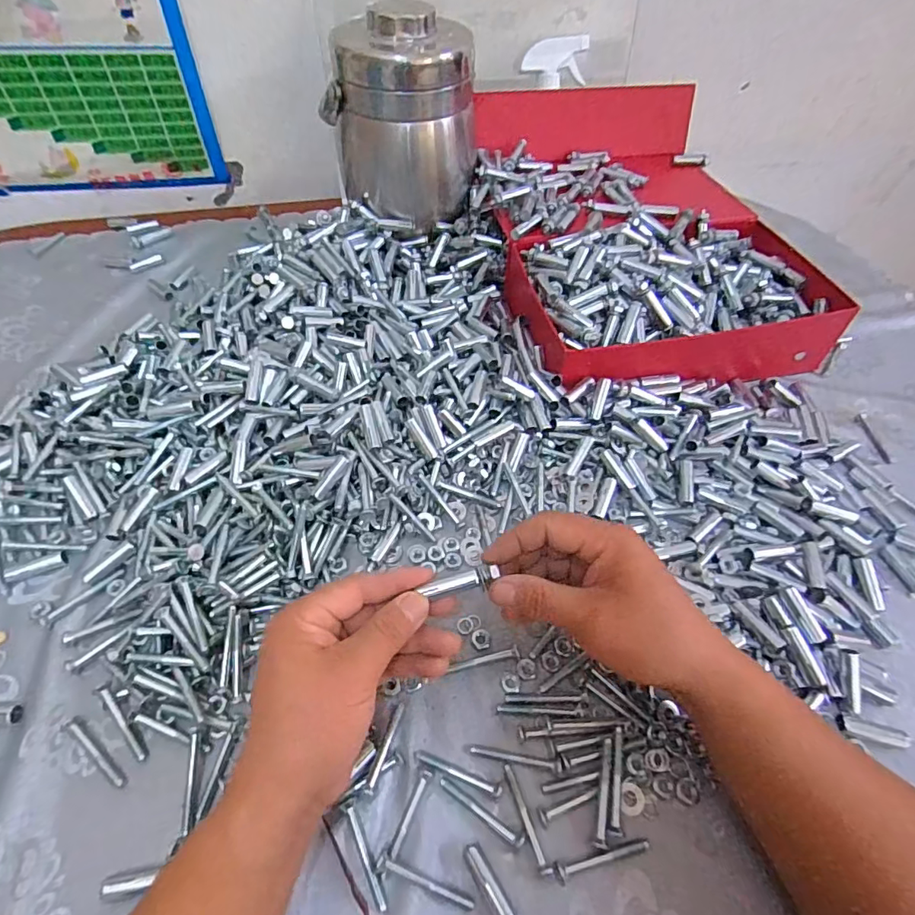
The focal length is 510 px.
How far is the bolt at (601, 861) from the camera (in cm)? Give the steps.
Endpoints: (555, 874), (649, 844)
Physical size ≈ 5.6 cm
Apparent size = √((649 - 555)² + (874 - 844)²) = 99 px
Distance = focal length · physical size / apparent size = 510 · 5.6 / 99 = 28.8 cm
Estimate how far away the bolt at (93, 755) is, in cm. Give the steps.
Endpoints: (69, 719), (124, 786)
Physical size ≈ 5.3 cm
Apparent size = √((124 - 69)² + (786 - 719)²) = 87 px
Distance = focal length · physical size / apparent size = 510 · 5.3 / 87 = 31.1 cm
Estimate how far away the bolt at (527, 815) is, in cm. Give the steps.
Endpoints: (505, 764), (547, 876)
Physical size ≈ 7.0 cm
Apparent size = √((547 - 505)² + (876 - 764)²) = 120 px
Distance = focal length · physical size / apparent size = 510 · 7.0 / 120 = 29.8 cm
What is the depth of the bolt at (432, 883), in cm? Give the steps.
Endpoints: (380, 861), (474, 906)
Physical size ≈ 5.7 cm
Apparent size = √((474 - 380)² + (906 - 861)²) = 104 px
Distance = focal length · physical size / apparent size = 510 · 5.7 / 104 = 28.0 cm
